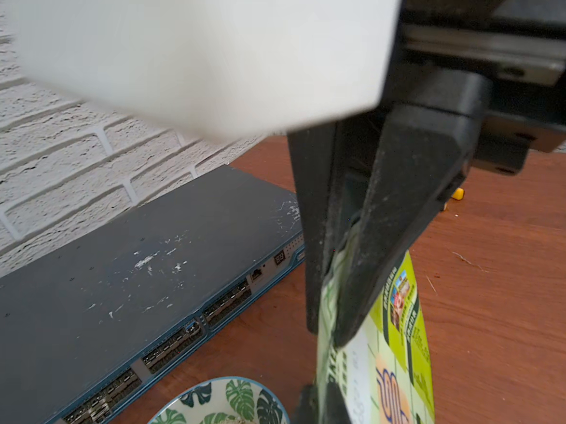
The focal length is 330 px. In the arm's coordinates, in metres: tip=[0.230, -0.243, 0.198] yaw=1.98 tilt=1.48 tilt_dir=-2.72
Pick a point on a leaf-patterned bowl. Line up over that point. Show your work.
Leaf-patterned bowl: pixel (225, 398)
Where the gripper would land: (323, 393)
Gap right in the picture ≈ -0.104 m
Gap up in the picture ≈ 0.091 m
Picture right, in the arm's axes = (cos(yaw), sin(yaw)) = (cos(1.98), sin(1.98)) = (-0.398, 0.917)
Picture up, in the arm's axes = (-sin(yaw), cos(yaw)) = (-0.917, -0.398)
Move = gap right · picture right + gap up · picture up = -0.104 · (-0.398, 0.917) + 0.091 · (-0.917, -0.398) = (-0.042, -0.132) m
Goal = tip + move = (0.230, -0.243) + (-0.042, -0.132) = (0.188, -0.375) m
Length of the move = √((-0.042)² + (-0.132)²) = 0.139 m
Lined up already (within 0.02 m)? 0.139 ≥ 0.02, so no
